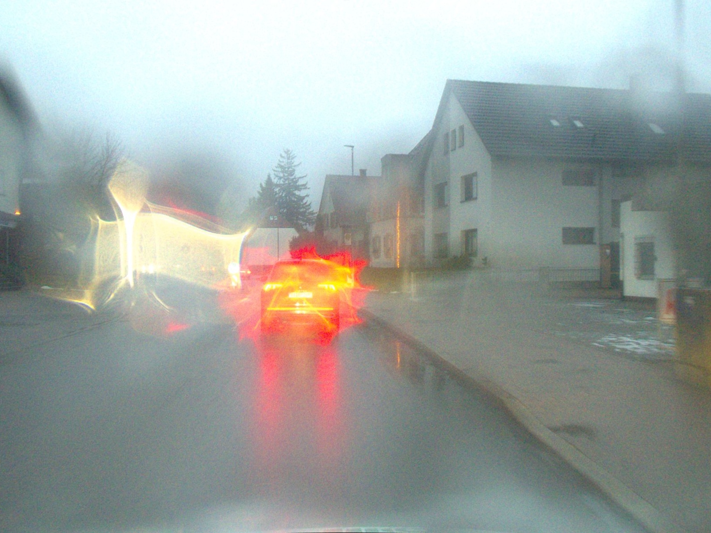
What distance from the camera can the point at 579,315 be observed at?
1979 centimetres

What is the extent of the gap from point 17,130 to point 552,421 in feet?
138

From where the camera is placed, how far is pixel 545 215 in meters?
36.0

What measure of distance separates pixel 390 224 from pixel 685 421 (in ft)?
155

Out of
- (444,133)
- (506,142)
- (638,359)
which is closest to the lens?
(638,359)

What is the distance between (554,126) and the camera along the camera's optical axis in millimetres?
37508

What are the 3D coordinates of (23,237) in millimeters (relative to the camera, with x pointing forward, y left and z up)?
(39754, 18542, 1532)

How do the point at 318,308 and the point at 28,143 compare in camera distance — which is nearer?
the point at 318,308

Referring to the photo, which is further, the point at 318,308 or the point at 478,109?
the point at 478,109

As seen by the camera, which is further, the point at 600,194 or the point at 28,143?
the point at 28,143

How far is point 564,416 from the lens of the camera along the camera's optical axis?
23.3 ft

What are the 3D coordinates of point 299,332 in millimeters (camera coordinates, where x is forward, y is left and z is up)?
(15351, 1195, -1358)

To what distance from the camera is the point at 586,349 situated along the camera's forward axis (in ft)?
38.5

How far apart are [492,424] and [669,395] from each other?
212 centimetres

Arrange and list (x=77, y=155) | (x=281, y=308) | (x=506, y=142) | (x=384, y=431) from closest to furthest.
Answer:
1. (x=384, y=431)
2. (x=281, y=308)
3. (x=506, y=142)
4. (x=77, y=155)

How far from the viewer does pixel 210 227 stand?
38472 millimetres

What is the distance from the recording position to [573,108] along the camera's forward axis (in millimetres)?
39712

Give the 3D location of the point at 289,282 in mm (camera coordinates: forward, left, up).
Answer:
(15437, 1416, -331)

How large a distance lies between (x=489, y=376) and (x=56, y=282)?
36365 mm

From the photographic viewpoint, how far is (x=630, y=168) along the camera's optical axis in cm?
3699

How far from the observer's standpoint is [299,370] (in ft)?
50.4

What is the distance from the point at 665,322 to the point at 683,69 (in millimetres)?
3501

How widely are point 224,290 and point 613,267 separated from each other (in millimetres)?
20150
